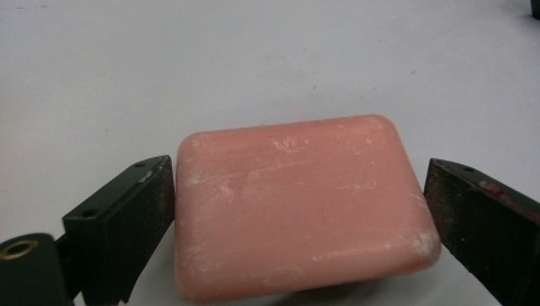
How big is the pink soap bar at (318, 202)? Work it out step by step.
True size ≈ 6.5 cm
Opposite edges: (176, 221), (420, 190)
Apparent size = √((420 − 176)² + (221 − 190)²) = 246 px
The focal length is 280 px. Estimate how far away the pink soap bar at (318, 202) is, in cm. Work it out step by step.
Distance = focal length × true size / apparent size = 280 × 6.5 / 246 = 7.4 cm
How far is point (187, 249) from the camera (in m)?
0.067
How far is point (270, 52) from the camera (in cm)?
14.7
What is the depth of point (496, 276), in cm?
6.5
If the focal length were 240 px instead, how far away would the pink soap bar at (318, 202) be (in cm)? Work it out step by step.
Distance = focal length × true size / apparent size = 240 × 6.5 / 246 = 6.3 cm
